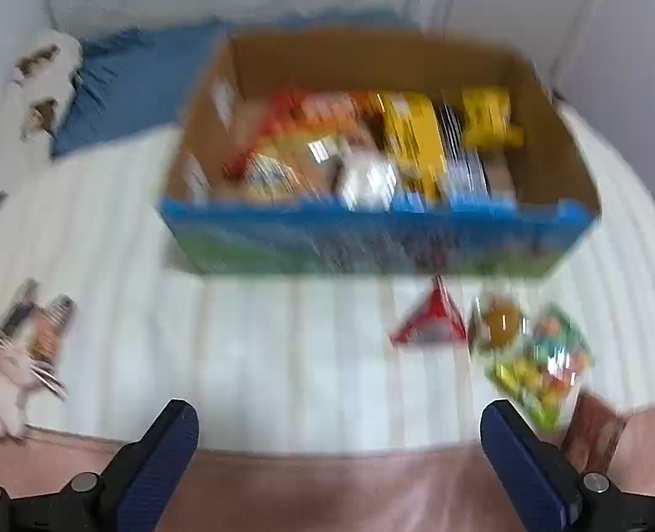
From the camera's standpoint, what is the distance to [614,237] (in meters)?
0.378

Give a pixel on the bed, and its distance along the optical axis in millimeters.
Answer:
(274, 346), 297 millimeters

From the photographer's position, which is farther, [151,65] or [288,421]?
[151,65]

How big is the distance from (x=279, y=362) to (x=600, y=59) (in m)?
2.207

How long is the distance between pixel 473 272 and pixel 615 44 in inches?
78.52

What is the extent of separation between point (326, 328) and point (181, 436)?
214 mm

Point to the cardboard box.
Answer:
(378,149)

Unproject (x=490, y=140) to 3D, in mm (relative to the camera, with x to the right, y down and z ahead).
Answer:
(161, -128, 339)

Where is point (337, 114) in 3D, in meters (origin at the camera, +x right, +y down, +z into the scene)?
(0.009, -0.154, 0.364)

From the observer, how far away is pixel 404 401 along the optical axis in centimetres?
27.9

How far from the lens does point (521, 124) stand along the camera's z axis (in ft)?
1.119

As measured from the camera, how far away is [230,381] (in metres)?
0.282

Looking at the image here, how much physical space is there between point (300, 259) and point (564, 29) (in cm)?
216.6

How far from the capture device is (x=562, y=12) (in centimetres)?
135.5

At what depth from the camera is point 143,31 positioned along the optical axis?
1.170 meters

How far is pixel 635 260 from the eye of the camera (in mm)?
364

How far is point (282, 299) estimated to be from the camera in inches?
12.46

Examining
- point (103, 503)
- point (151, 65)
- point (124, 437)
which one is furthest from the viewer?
point (151, 65)

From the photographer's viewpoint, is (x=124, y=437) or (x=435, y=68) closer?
(x=124, y=437)
